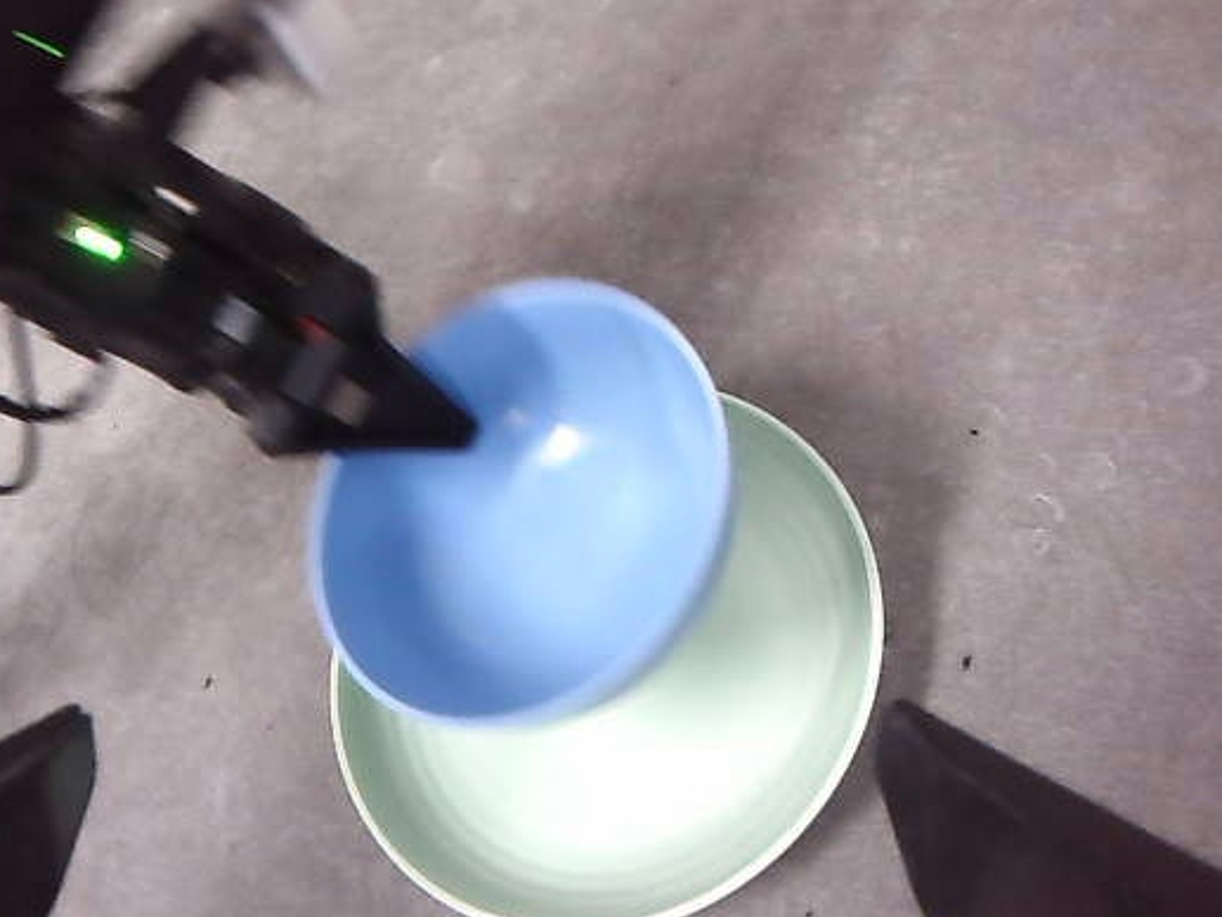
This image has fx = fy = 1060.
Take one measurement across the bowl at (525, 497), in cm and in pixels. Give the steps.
Actual size ≈ 13.7 cm
Opposite edges: (390, 699), (668, 323)
Apparent size = √((668 - 390)² + (699 - 323)²) = 468 px
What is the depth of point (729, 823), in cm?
33.2
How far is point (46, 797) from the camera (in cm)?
11.0
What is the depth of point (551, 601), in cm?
34.1
